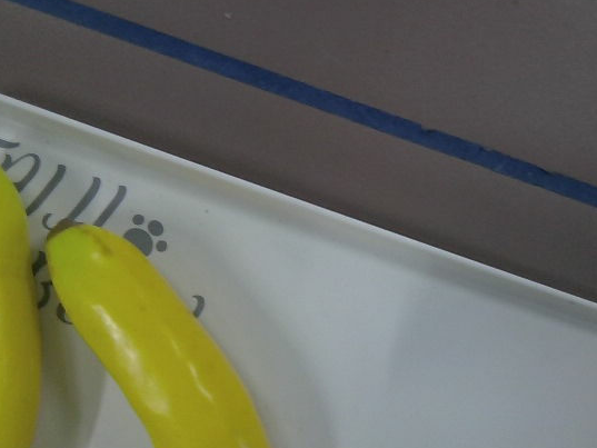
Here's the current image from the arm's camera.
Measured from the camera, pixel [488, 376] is 9 in away.
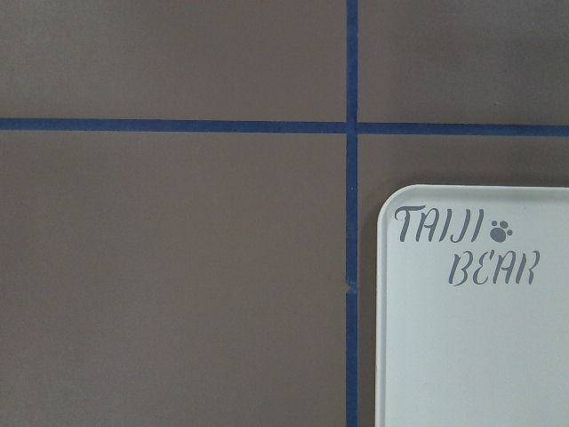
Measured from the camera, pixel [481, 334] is 14 in away.
